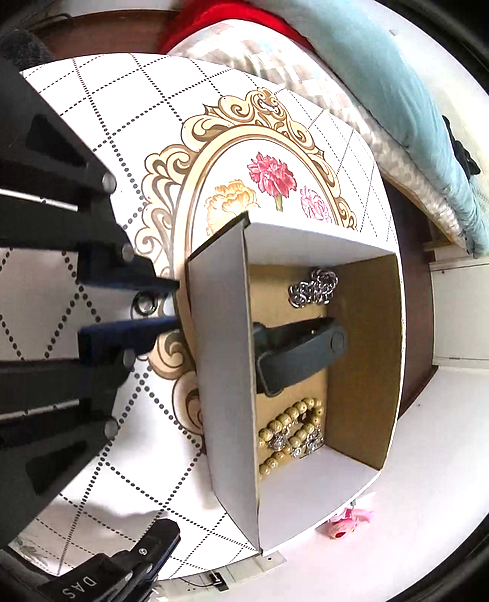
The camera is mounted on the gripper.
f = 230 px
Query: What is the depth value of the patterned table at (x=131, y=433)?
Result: 4.5 in
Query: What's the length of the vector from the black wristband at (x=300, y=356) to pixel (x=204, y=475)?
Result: 4.6 in
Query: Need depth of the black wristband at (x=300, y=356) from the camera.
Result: 4.2 in
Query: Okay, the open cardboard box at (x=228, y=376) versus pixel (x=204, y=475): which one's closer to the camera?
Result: the open cardboard box at (x=228, y=376)
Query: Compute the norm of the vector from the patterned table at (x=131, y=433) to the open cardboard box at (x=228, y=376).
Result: 3.3 in
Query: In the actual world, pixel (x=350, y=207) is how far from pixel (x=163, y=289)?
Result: 8.6 in
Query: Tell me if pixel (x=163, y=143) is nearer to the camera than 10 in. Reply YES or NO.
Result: YES
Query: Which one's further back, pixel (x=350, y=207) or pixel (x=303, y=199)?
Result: pixel (x=350, y=207)
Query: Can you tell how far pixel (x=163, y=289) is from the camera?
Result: 4.3 in
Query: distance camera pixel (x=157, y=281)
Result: 4.1 in
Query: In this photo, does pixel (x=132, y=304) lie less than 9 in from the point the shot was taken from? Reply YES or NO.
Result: YES
